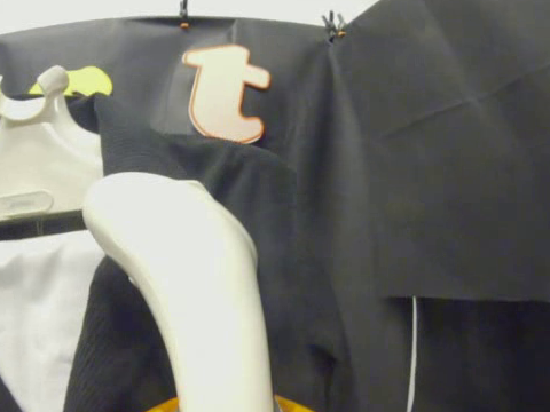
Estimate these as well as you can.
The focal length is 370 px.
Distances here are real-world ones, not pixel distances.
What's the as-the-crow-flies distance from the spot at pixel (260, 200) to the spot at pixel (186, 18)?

Approx. 80.6 cm.

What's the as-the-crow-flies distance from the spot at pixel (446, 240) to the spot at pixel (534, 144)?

Approx. 26.1 cm.

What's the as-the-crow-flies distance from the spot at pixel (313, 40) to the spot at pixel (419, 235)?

Approx. 67.8 cm.

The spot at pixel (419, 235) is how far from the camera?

Approx. 67.3 cm.

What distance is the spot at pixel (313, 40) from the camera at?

Approx. 94.6 cm.

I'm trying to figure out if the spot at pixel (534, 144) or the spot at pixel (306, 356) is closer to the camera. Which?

The spot at pixel (306, 356).

